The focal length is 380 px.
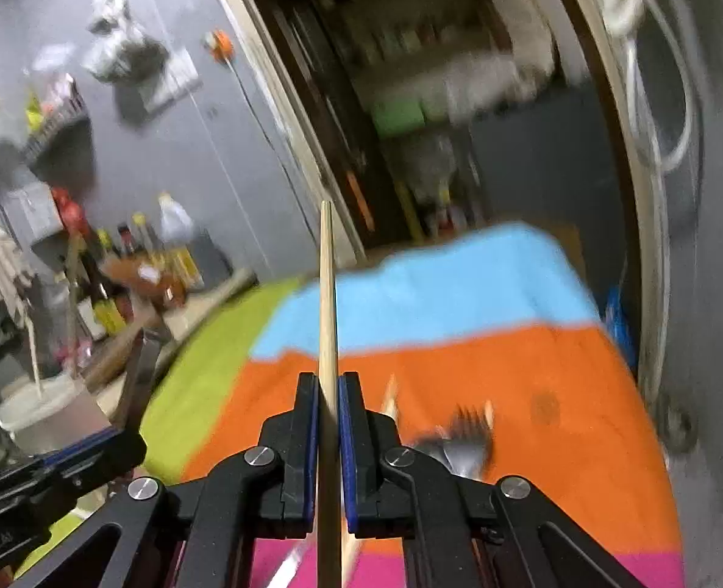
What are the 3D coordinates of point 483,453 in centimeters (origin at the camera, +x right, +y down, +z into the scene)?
(7.3, 9.3, 19.9)

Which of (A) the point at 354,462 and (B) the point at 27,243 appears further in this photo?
(B) the point at 27,243

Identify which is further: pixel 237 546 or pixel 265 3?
pixel 265 3

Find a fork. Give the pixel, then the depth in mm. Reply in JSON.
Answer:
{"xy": [467, 440], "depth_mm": 210}

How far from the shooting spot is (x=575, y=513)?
145 millimetres

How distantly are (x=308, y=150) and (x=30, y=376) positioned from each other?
3.001 feet

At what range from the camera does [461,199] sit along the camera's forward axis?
1.655m

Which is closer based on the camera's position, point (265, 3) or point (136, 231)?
point (265, 3)

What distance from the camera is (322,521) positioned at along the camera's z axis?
0.093m

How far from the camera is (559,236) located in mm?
465

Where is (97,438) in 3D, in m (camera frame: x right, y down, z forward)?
(-0.116, 0.067, 0.128)

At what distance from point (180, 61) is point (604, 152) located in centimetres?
119.8

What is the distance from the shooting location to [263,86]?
68.2cm

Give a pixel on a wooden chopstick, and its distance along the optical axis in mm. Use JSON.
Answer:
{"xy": [327, 293], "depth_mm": 157}

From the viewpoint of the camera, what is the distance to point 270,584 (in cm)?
16.8

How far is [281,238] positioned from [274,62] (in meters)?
0.401

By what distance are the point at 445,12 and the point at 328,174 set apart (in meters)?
1.485

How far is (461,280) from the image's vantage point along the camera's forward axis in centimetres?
39.1

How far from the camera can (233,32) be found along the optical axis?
2.056 feet
